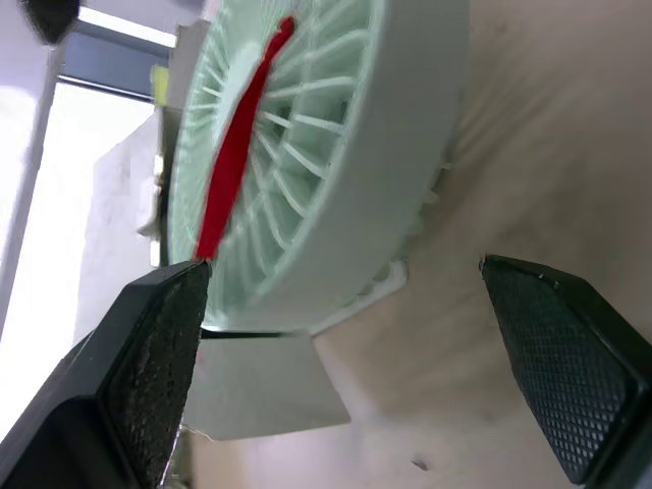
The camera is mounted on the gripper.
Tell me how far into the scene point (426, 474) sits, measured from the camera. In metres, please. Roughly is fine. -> 0.15 m
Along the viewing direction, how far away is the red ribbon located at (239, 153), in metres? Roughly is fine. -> 0.11 m
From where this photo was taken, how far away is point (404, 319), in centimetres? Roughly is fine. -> 17 cm
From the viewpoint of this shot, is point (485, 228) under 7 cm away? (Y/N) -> N
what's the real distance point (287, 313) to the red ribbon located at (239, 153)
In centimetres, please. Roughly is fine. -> 5 cm
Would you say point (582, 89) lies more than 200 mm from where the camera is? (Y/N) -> N
